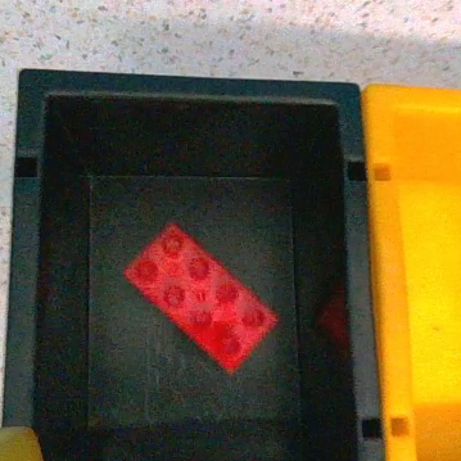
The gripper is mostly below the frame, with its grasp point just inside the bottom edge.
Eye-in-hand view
1. Please report the distance between the fingertips and the black bin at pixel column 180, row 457.
Distance from the fingertips to the black bin: 148 mm.
2. Please report the distance between the fingertips and the red lego at pixel column 217, row 312.
Distance from the fingertips to the red lego at pixel column 217, row 312: 132 mm.
